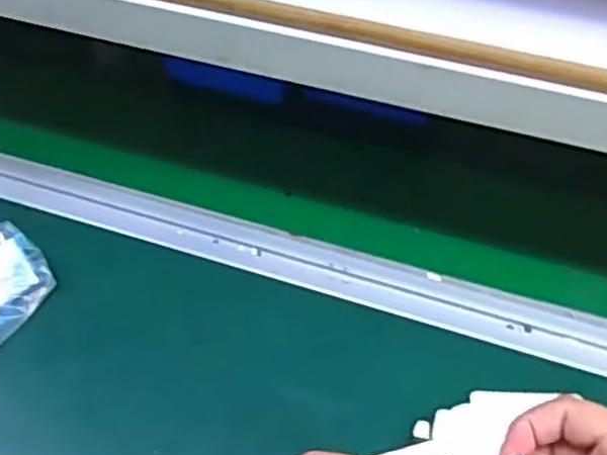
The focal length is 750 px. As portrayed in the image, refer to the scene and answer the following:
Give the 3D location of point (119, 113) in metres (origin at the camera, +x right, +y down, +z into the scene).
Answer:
(-0.169, -0.105, 0.683)

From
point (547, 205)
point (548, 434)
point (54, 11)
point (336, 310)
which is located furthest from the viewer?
point (547, 205)

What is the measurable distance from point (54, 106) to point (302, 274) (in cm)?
28.9

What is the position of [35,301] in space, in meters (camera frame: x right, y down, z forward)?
(-0.201, 0.056, 0.560)

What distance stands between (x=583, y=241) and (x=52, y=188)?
1.454 feet

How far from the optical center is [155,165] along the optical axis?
2.164 feet

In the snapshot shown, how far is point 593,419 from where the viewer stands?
13.87 inches

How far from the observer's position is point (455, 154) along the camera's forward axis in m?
0.615

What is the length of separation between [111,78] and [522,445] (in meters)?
0.481

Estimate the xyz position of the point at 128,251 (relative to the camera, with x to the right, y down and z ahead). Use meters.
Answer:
(-0.138, 0.019, 0.588)

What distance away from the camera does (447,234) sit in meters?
0.613

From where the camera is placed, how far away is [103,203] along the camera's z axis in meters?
0.620

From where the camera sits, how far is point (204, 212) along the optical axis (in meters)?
0.629

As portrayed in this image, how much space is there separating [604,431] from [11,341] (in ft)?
1.328

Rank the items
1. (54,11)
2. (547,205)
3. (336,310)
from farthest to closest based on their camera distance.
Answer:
1. (547,205)
2. (336,310)
3. (54,11)

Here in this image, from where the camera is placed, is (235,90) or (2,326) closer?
(2,326)

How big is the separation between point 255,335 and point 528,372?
0.646ft

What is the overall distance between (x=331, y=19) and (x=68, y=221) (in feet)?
0.948

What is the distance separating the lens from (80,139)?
0.688 meters

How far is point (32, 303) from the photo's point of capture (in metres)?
0.559

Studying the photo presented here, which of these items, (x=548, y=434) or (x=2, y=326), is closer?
(x=548, y=434)

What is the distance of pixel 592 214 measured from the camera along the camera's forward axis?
0.609m

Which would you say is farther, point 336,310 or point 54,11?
point 336,310
